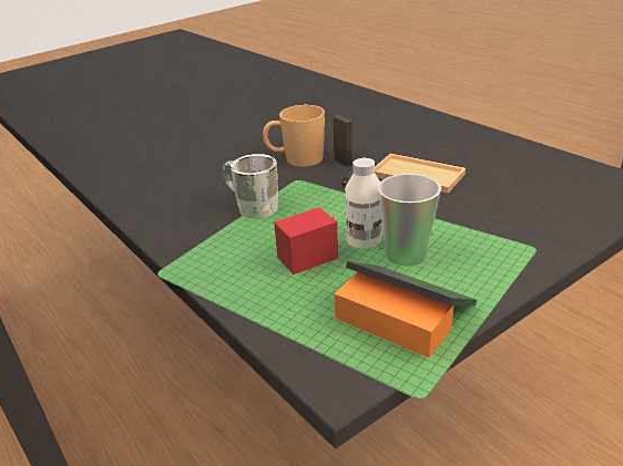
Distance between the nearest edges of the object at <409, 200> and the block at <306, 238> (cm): 6.1
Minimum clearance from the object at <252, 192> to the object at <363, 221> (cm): 13.6
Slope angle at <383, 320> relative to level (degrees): 89
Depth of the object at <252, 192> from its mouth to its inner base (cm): 7.6
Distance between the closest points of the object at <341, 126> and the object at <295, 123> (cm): 1.7
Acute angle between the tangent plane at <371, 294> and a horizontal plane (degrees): 0
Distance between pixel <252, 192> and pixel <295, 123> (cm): 20.0
